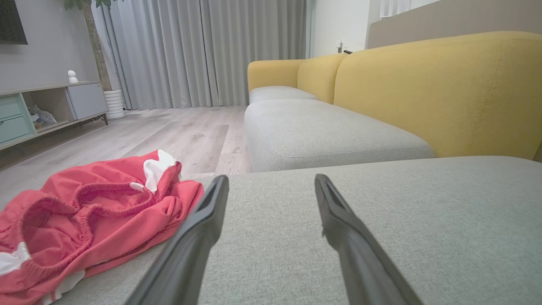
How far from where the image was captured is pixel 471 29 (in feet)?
2.972

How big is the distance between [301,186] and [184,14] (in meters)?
3.659

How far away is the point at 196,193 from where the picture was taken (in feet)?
1.004

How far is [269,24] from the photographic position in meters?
3.297

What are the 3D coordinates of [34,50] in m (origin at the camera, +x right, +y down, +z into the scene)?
(-2.230, -0.971, 1.932)

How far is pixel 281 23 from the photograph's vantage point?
3310mm

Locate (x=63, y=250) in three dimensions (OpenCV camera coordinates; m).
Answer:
(-0.206, 0.097, 0.198)

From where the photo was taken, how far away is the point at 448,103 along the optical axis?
27.21 inches

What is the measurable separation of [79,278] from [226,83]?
354.8 centimetres

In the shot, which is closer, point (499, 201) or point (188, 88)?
point (499, 201)

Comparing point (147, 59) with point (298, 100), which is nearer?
point (298, 100)

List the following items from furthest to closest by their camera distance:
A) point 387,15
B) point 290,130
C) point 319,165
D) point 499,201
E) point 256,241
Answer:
point 387,15 → point 290,130 → point 319,165 → point 499,201 → point 256,241

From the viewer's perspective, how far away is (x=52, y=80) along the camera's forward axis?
6.955 ft

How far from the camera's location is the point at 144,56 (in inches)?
126.83

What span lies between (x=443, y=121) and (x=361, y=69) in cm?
66.4

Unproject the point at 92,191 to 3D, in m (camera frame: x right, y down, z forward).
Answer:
(-0.224, 0.049, 0.261)

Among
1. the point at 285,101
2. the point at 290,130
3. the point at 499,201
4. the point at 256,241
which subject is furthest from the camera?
the point at 285,101

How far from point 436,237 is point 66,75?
10.948ft

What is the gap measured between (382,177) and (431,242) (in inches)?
6.47

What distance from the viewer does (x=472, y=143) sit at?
2.098ft

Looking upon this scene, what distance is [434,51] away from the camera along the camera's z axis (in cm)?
76.5

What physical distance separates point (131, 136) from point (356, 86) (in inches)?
77.52

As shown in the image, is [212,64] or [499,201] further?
[212,64]
